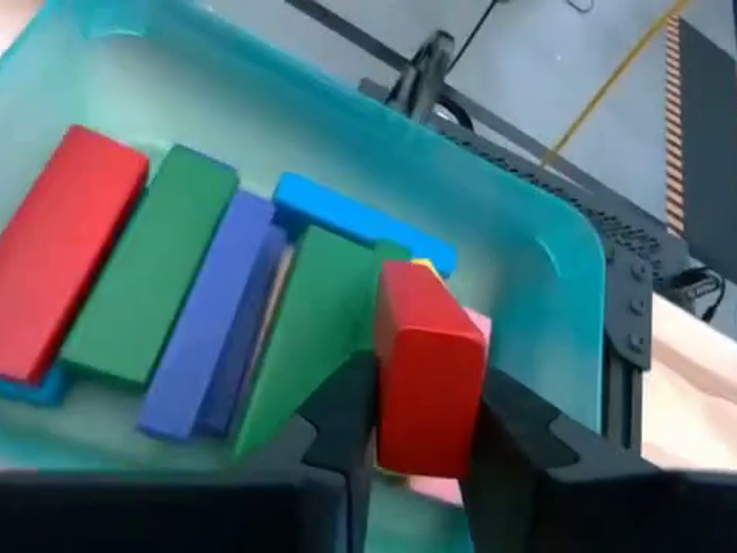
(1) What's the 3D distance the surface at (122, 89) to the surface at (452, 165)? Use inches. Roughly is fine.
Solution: 4
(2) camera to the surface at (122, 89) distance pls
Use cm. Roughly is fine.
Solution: 16
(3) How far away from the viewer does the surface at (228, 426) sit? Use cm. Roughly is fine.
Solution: 13
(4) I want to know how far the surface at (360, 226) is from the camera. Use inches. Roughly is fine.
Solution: 7
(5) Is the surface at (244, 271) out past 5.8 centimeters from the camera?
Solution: yes
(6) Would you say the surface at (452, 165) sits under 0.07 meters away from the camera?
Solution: no
